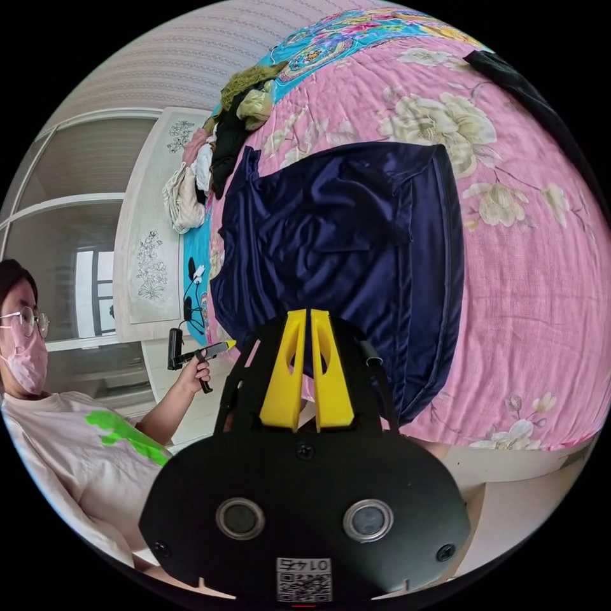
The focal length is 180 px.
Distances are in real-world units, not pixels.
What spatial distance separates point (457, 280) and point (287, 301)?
280 mm

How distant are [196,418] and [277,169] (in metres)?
1.78

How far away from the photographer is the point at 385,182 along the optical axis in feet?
0.64

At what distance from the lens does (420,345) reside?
0.19m

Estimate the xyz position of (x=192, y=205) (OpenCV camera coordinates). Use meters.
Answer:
(-0.557, -0.532, 0.685)

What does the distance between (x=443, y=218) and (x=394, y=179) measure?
87 millimetres

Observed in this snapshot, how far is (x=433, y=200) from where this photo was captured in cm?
16.0

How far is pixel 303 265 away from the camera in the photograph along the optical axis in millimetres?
310

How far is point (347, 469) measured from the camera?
0.04 meters

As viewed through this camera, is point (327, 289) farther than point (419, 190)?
Yes

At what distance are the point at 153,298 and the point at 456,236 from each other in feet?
4.46

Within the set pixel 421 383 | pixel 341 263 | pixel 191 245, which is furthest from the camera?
pixel 191 245

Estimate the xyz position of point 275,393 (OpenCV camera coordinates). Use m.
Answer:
(-0.012, 0.032, 0.068)

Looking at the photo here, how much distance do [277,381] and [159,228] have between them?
134.6 centimetres

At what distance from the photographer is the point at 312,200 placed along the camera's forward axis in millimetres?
284

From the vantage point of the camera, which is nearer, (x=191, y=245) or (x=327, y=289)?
(x=327, y=289)

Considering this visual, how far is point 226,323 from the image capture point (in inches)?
21.00

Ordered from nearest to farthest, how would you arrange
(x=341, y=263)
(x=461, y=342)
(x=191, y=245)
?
1. (x=461, y=342)
2. (x=341, y=263)
3. (x=191, y=245)

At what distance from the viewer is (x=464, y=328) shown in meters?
0.16

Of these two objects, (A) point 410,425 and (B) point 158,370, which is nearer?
(A) point 410,425

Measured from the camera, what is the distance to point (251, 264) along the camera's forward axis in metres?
0.41

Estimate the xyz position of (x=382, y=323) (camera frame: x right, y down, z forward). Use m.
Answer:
(0.104, 0.013, 0.225)

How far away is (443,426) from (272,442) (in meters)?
0.27
